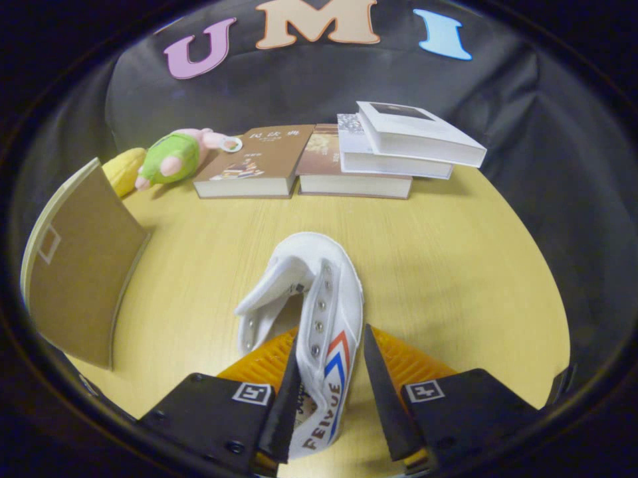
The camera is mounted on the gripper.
Hey, which is nearer the camera, point [370, 271] or point [349, 401]? -> Point [349, 401].
More than 10cm between the camera and point [286, 180]? -> Yes.
Along the viewing direction, how far away is point [276, 217]? -> ~29.6cm.
What margin of depth does point [162, 272] have over point [292, 368]? -> ~14.2cm.
Roughly how far is point [349, 401] from point [162, 272] in the actual scene? -> ~27.8cm.
